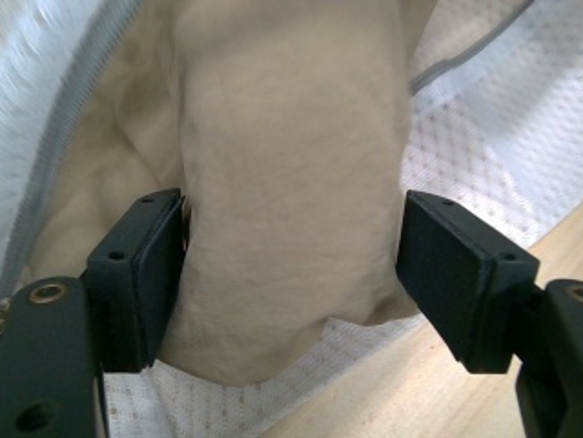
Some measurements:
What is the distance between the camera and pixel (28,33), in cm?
approximately 7.7 cm
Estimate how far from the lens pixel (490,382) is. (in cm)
approximately 14.7 cm
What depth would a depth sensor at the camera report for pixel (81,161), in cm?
approximately 11.4 cm
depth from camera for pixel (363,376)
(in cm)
approximately 14.2 cm
